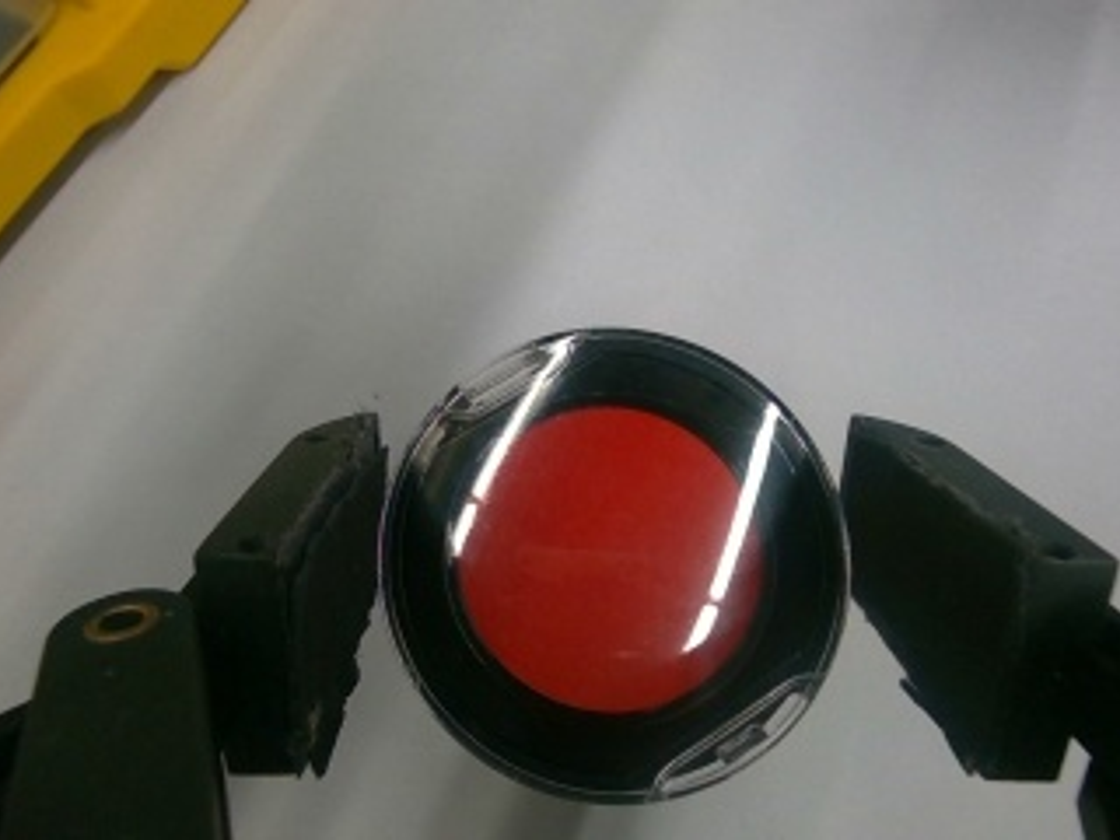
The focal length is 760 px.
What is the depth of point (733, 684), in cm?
8.1
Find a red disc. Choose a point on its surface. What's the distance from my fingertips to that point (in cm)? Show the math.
Where the fingertips would meet: at (611, 470), depth ~ 11.4 cm
Red disc: at (603, 551), depth ~ 8.4 cm
Forward = object depth - fingertip depth = 8.4 - 11.4 = -3.0 cm
Right of the fingertips ~ -0.3 cm
Down from the fingertips ~ 0.7 cm
Straight-line distance = sqrt(forward**2 + right**2 + down**2) = sqrt((-3.0)**2 + (-0.3)**2 + 0.7**2) = 3.1 cm
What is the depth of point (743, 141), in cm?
20.0
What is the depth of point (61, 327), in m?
0.179
